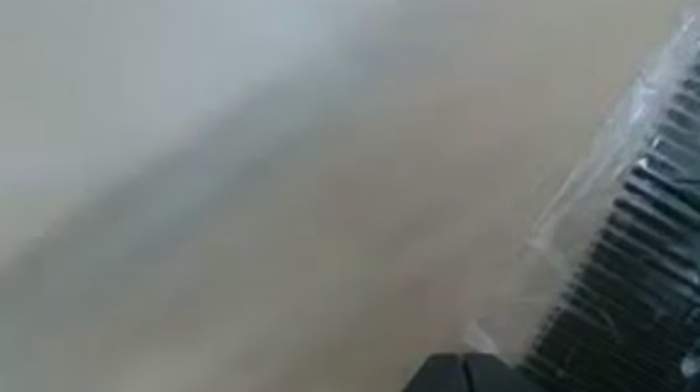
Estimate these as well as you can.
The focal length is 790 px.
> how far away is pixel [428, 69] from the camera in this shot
Approx. 8.6 cm
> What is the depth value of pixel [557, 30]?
Approx. 8.5 cm
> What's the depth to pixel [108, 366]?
Approx. 9.4 cm
